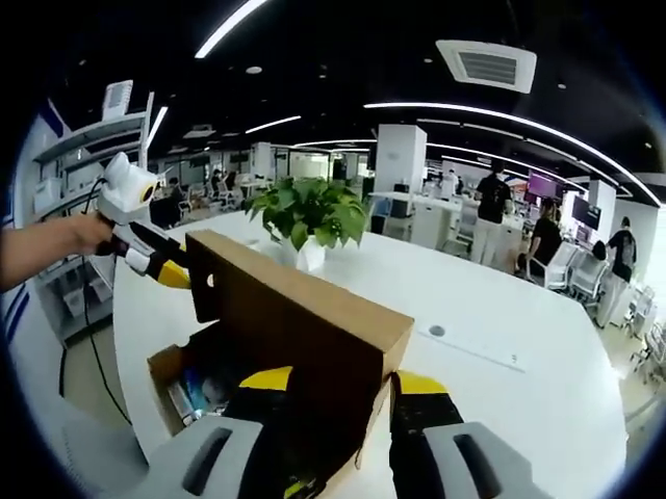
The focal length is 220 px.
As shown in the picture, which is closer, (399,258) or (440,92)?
(399,258)

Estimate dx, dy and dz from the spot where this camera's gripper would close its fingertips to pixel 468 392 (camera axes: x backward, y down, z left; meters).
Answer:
(-0.175, 0.169, -0.218)

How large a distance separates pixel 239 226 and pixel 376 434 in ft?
4.21

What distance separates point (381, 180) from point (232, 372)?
18.704 feet

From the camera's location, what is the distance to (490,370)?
341mm

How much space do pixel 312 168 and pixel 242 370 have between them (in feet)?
21.07

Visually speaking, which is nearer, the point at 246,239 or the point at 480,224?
the point at 246,239

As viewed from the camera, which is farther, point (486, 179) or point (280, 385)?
point (486, 179)

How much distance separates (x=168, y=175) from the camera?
13.646 feet

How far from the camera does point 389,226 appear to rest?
4266 millimetres

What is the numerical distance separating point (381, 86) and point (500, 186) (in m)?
2.68

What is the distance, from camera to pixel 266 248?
879mm

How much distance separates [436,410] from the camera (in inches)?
2.56

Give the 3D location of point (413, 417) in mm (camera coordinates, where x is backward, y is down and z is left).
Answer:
(-63, 54, -26)

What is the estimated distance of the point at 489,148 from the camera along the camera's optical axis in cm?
447.6

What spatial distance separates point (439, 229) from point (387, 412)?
9.863ft

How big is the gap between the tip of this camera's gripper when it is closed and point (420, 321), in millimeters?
419

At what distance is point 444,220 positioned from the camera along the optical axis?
2.91 m

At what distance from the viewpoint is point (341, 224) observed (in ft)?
2.04

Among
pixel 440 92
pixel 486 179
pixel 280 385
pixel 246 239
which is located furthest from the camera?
pixel 440 92

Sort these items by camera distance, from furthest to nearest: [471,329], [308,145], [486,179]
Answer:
[308,145]
[486,179]
[471,329]

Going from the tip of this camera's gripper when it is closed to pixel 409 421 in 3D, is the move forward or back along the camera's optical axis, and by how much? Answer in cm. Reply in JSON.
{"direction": "back", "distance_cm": 6.6}

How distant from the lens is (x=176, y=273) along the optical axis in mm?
200

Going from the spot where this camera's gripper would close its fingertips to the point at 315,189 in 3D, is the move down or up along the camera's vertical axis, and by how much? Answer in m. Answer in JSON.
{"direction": "up", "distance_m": 0.269}

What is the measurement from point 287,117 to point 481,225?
492.5 cm

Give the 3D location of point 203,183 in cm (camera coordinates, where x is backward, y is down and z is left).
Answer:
(-500.5, -240.4, 391.3)

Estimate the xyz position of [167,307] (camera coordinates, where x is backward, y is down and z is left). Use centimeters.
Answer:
(-46.3, 10.8, 48.4)
